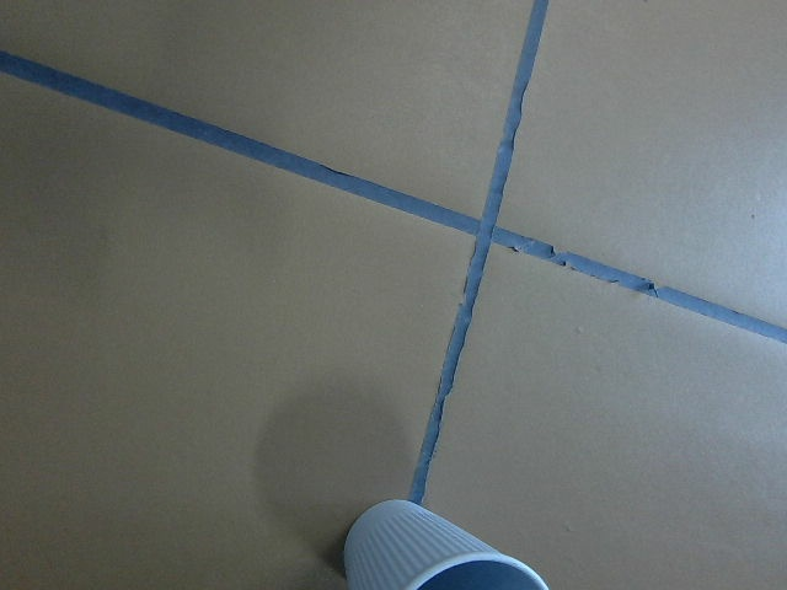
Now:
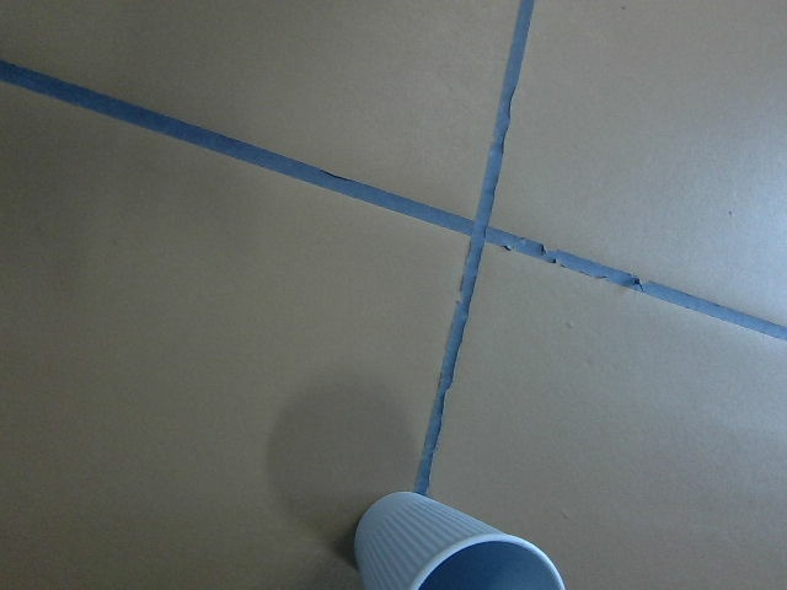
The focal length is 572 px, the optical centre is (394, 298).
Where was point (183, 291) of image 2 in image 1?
[85, 222]
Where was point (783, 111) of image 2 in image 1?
out of view
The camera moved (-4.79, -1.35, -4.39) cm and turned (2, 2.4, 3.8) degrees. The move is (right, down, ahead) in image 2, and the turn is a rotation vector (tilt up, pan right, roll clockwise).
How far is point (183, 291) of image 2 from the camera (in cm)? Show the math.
Same point in image 1: (85, 222)
Lens distortion: small
Corrected for the turn = (85, 222) rotated by (-2, -2.4, -3.8) degrees = (51, 262)
Shift in x = 51 - 183 = -132 px
Pixels from centre = 51 - 394 = -343 px
Depth = (focal length * move right - pixels from centre * move ahead) / shift = (572 * (-4.79) - (-343) * (-4.39)) / (-132) = (-2739.88 - 1505.77) / (-132) = -4245.65 / (-132) = 32.2 cm
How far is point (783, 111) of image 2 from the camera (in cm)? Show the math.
Same point in image 1: out of view, so can't triangulate
Estimated depth ~ 48.5 cm
